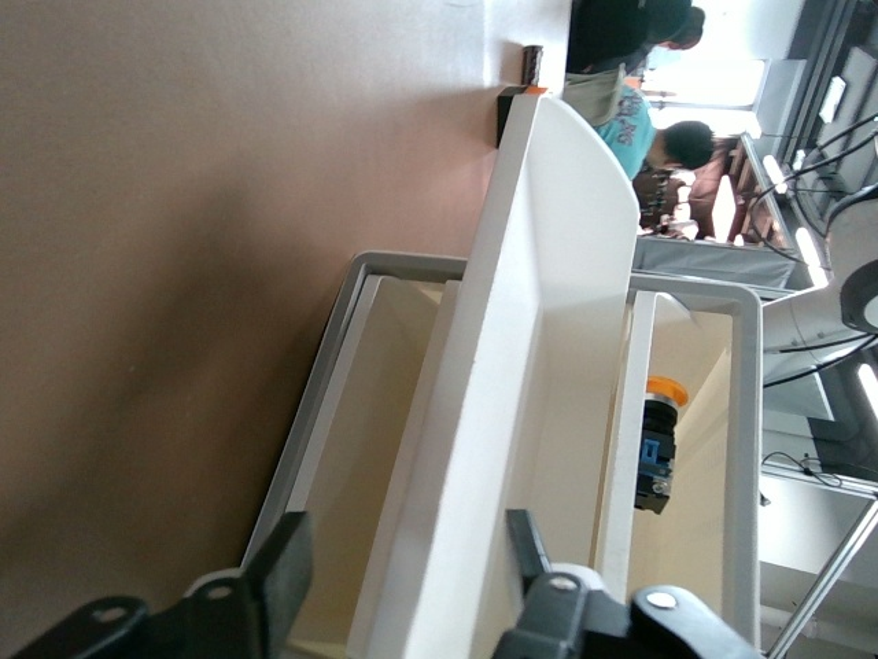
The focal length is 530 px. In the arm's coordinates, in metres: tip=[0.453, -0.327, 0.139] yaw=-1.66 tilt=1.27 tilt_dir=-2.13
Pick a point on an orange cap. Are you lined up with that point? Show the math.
Orange cap: pixel (660, 385)
Where the gripper would land, going straight down: (409, 536)
Offset right in the picture: about 0.204 m
Offset up in the picture: about -0.065 m (measured parallel to the ground, though from here the point appears above the landing spot)
Picture right, in the arm's axes = (cos(yaw), sin(yaw)) = (cos(-1.66), sin(-1.66)) = (-0.089, -0.996)
Picture up, in the arm's axes = (-sin(yaw), cos(yaw)) = (0.996, -0.089)
Move = offset right * picture right + offset up * picture up = 0.204 * (-0.089, -0.996) + (-0.065) * (0.996, -0.089) = (-0.083, -0.197) m
New position = tip + move = (0.453, -0.327) + (-0.083, -0.197) = (0.370, -0.524) m
Length of the move = sqrt((-0.083)^2 + (-0.197)^2) = 0.214 m
Lined up (within 0.02 m)? 0.214 >= 0.02, so no
